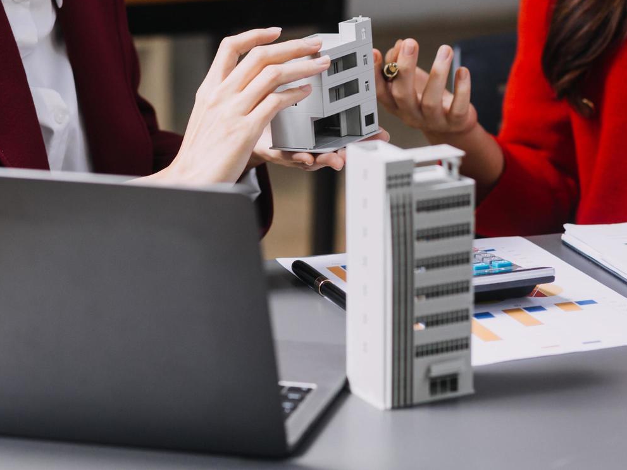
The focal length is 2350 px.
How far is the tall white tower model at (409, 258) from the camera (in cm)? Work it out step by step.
Edge pixels: (411, 148), (409, 407)
Actual size parallel to the image plane ≈ 20.9 cm
Size in pixels = √((411 − 409)² + (407 − 148)²) = 259 px
Depth = focal length × actual size / size in pixels = 2350 × 20.9 / 259 = 189.6 cm
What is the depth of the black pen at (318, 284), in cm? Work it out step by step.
Edge pixels: (292, 262), (346, 303)
Actual size parallel to the image plane ≈ 6.1 cm
Size in pixels = √((346 − 292)² + (303 − 262)²) = 68 px
Depth = focal length × actual size / size in pixels = 2350 × 6.1 / 68 = 210.8 cm
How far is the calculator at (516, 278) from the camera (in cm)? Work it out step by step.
Edge pixels: (473, 276), (555, 276)
Actual size parallel to the image plane ≈ 7.2 cm
Size in pixels = 555 − 473 = 82 px
Depth = focal length × actual size / size in pixels = 2350 × 7.2 / 82 = 206.3 cm
